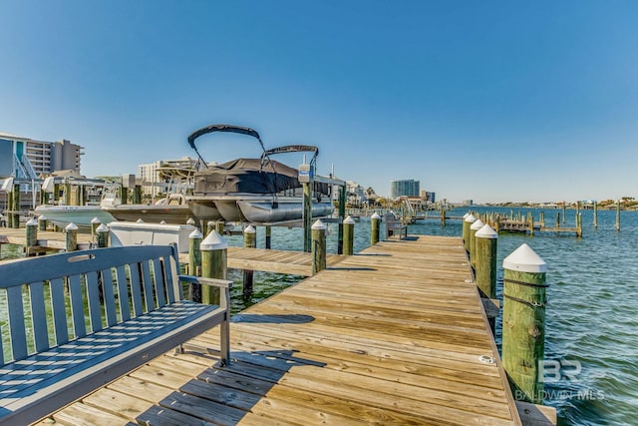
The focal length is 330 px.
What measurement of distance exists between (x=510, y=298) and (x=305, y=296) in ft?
8.15

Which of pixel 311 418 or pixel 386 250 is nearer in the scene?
pixel 311 418

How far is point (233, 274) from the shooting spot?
426 inches

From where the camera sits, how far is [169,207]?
39.5ft

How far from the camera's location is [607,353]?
5.54m

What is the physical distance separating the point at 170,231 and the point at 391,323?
21.6 ft

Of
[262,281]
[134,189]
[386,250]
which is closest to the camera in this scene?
[386,250]

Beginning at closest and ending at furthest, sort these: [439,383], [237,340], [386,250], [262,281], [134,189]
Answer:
[439,383] < [237,340] < [386,250] < [262,281] < [134,189]

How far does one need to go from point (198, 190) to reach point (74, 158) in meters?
72.9

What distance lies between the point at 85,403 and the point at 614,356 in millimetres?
7354

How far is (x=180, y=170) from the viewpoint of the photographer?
43.8 ft

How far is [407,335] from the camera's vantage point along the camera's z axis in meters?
3.15

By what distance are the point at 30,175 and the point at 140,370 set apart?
160ft

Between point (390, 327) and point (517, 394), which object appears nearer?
point (517, 394)

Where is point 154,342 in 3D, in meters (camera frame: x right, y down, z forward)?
(-0.97, 0.76, 1.91)

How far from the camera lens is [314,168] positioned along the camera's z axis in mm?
11695

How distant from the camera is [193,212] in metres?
11.2

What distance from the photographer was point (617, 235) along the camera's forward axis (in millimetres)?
29344

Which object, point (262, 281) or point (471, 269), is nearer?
point (471, 269)

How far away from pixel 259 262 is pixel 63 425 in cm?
529

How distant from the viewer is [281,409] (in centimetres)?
198

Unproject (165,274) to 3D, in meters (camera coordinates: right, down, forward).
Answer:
(-1.29, 0.52, 2.74)

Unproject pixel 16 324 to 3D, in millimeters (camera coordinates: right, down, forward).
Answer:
(-1541, 569, 1659)
